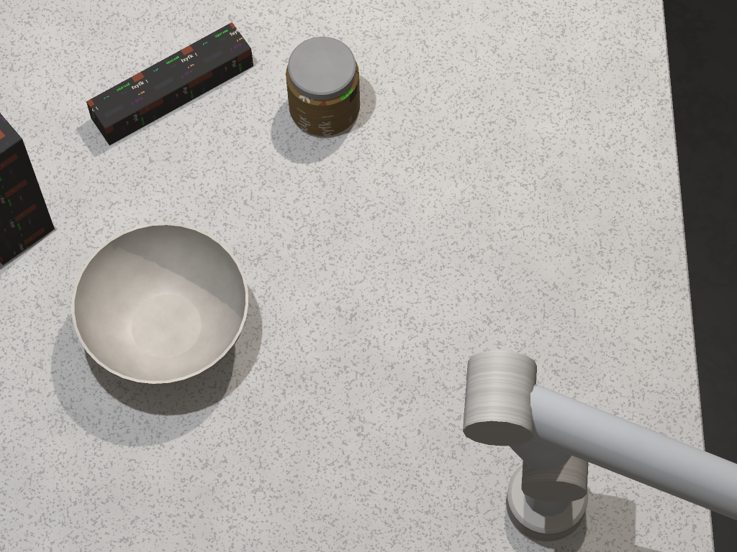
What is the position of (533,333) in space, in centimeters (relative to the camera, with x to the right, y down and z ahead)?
(17.9, 6.3, 210.5)

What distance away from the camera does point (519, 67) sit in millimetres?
2248

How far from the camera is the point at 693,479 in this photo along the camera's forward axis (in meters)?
1.770

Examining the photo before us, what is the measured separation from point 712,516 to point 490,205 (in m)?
0.789

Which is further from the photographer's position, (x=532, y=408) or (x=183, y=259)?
(x=183, y=259)

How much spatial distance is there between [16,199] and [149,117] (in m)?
0.219

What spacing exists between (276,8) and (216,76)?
12.6 centimetres

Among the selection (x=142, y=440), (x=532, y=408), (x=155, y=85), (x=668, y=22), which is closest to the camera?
(x=532, y=408)

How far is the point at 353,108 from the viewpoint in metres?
2.187

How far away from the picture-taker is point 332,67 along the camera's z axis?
2141 millimetres

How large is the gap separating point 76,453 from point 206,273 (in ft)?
0.789

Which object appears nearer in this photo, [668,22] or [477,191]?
[477,191]

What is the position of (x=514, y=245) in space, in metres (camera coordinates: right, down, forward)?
(0.162, -0.034, 2.151)

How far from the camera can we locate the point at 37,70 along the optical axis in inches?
88.79

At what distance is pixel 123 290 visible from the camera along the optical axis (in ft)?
6.948

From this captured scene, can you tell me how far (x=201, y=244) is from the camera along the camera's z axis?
210.1 centimetres

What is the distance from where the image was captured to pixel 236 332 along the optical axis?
2.062 meters

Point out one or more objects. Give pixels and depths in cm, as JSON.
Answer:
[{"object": "bowl", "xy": [160, 304], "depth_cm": 212.1}]
